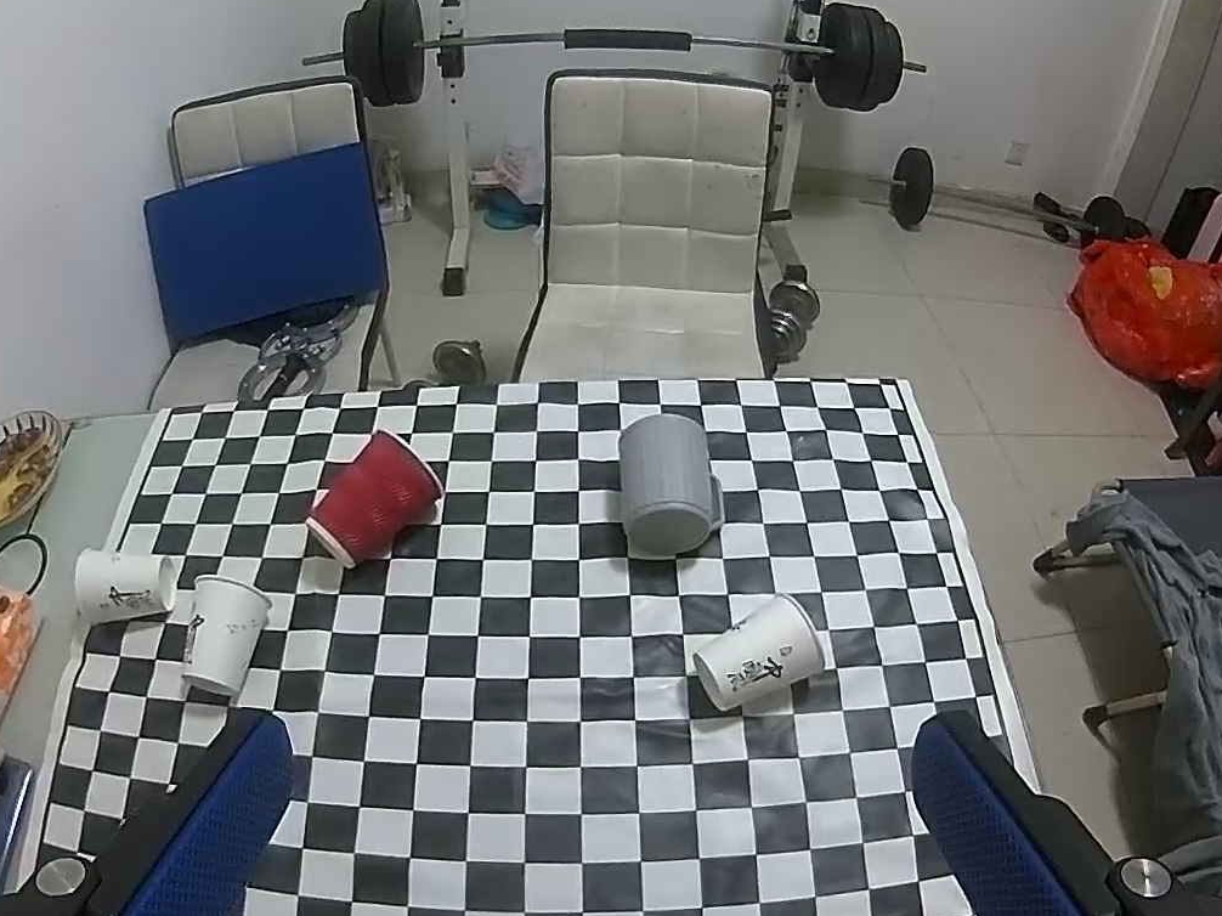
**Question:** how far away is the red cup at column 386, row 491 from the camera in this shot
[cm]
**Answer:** Looks like 66.4 centimetres.

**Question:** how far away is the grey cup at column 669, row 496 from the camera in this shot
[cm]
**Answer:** Looks like 65.0 centimetres.

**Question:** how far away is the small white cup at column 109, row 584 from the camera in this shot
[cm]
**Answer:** Looks like 59.6 centimetres.

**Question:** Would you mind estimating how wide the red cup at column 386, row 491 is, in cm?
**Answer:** Just about 8.0 centimetres.

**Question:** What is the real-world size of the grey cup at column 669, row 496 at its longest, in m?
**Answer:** Roughly 0.129 metres.

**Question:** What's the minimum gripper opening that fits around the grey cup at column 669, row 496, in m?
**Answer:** About 0.085 metres, judging by the image.

